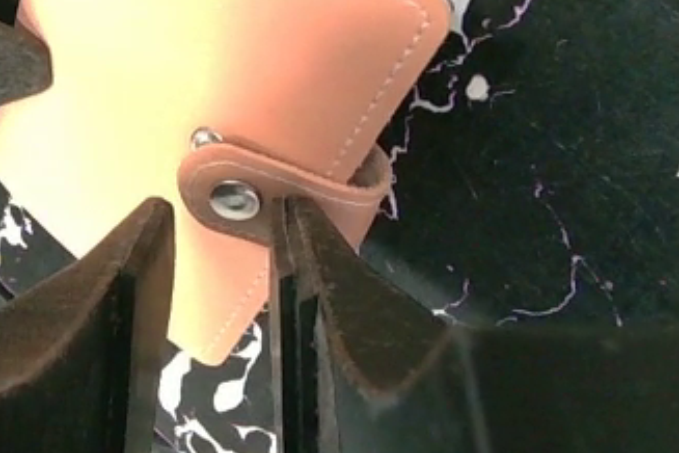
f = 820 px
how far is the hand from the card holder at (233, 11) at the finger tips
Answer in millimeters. 36 mm.
